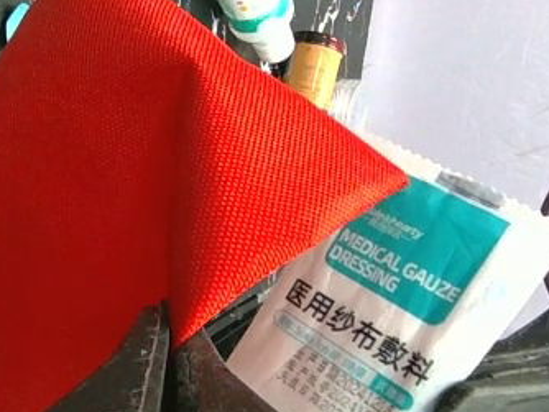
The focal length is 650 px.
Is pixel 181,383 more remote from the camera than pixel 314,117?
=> no
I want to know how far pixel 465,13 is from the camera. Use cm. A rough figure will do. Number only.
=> 74
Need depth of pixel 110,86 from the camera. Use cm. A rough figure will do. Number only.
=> 16
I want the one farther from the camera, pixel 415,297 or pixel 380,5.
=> pixel 380,5
